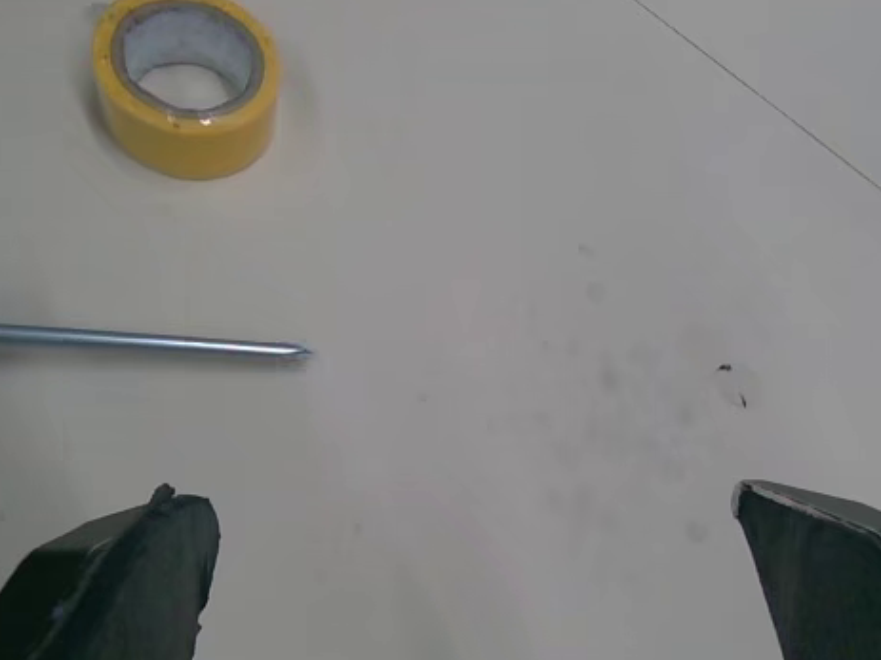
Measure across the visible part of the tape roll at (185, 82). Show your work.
Actual size ≈ 4.3 cm
Edge pixels: (97, 82), (278, 82)
Size in the image = 278 - 97 = 181 px
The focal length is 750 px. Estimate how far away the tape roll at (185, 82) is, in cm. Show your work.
Distance from the camera = focal length × actual size / size in the image = 750 × 4.3 / 181 = 17.8 cm
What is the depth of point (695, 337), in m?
0.22
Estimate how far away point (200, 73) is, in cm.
19.7
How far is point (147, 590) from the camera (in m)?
0.08
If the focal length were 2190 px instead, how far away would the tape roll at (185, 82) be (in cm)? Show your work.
Distance from the camera = focal length × actual size / size in the image = 2190 × 4.3 / 181 = 52.0 cm
